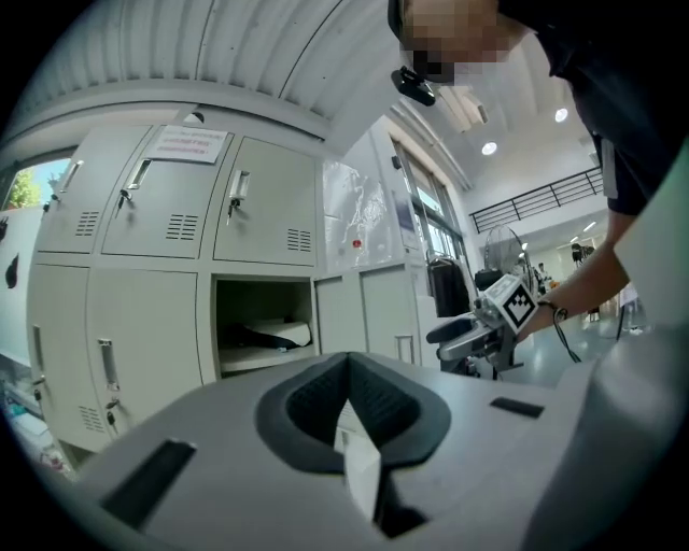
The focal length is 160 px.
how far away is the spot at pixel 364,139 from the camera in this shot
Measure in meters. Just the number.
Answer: 1.643
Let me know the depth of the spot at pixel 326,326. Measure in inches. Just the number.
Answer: 15.9
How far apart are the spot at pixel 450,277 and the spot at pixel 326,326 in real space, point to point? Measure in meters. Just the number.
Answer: 1.693
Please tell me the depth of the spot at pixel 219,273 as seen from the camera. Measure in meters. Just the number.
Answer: 0.300
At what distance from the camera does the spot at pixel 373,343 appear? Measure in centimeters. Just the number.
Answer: 32.9
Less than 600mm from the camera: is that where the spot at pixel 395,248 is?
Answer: no
